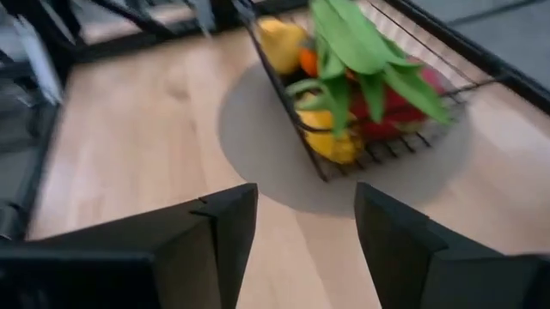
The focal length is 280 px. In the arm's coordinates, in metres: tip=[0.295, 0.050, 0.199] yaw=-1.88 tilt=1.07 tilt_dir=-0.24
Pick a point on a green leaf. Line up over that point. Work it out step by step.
Green leaf: at (406, 82)
Spot straight below the gripper: below the picture
Error right in the picture ≈ 0.101 m
Error up in the picture ≈ 0.156 m
Picture right, in the arm's axes = (cos(yaw), sin(yaw)) = (cos(-1.88), sin(-1.88)) = (-0.304, -0.953)
Picture up, in the arm's axes = (-sin(yaw), cos(yaw)) = (0.953, -0.304)
Move = error right × picture right + error up × picture up = 0.101 × (-0.304, -0.953) + 0.156 × (0.953, -0.304) = (0.118, -0.144) m
Goal = tip + move = (0.295, 0.050) + (0.118, -0.144) = (0.413, -0.094) m
Length of the move = √(0.118² + (-0.144)²) = 0.186 m
Already lined up (within 0.02 m)? 0.186 ≥ 0.02, so no
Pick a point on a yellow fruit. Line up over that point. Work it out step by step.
Yellow fruit: at (284, 35)
Spot straight below the gripper: below the picture
Error right in the picture ≈ -0.009 m
Error up in the picture ≈ 0.325 m
Picture right, in the arm's axes = (cos(yaw), sin(yaw)) = (cos(-1.88), sin(-1.88)) = (-0.304, -0.953)
Picture up, in the arm's axes = (-sin(yaw), cos(yaw)) = (0.953, -0.304)
Move = error right × picture right + error up × picture up = -0.009 × (-0.304, -0.953) + 0.325 × (0.953, -0.304) = (0.312, -0.090) m
Goal = tip + move = (0.295, 0.050) + (0.312, -0.090) = (0.607, -0.040) m
Length of the move = √(0.312² + (-0.090)²) = 0.325 m
Already lined up (within 0.02 m)? 0.325 ≥ 0.02, so no
